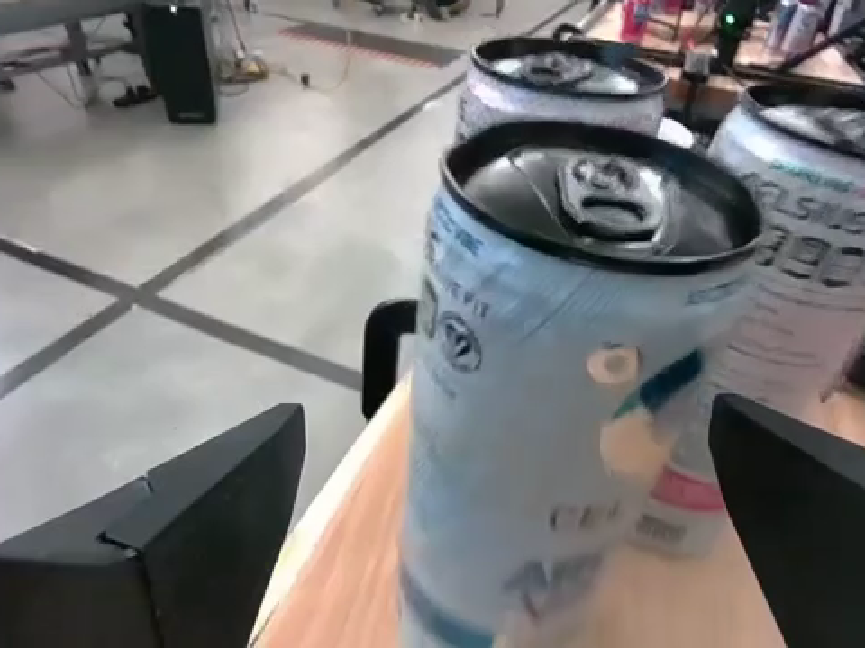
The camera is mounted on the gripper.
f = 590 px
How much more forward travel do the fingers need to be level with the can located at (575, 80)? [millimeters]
63 millimeters.
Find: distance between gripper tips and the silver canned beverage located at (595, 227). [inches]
I'd put it at 1.8 inches.
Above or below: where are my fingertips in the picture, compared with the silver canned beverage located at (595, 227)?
In the picture, the fingertips are below the silver canned beverage located at (595, 227).
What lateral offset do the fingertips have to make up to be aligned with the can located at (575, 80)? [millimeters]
My estimate is 23 millimeters to the right.
